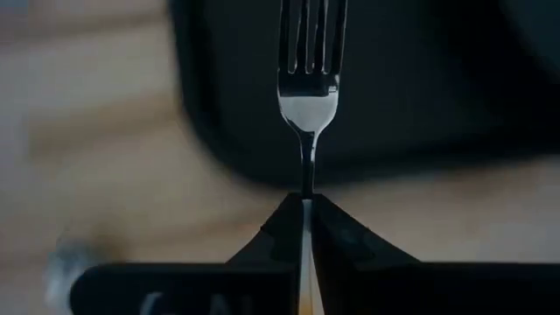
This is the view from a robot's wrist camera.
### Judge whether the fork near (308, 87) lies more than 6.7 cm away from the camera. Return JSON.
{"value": true}

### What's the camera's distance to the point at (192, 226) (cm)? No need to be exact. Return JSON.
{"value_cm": 18}

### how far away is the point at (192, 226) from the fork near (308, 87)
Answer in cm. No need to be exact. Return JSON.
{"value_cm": 12}

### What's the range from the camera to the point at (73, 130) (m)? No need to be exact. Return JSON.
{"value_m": 0.18}

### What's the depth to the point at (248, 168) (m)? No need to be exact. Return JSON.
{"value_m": 0.19}

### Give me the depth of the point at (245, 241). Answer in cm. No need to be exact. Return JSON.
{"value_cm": 19}

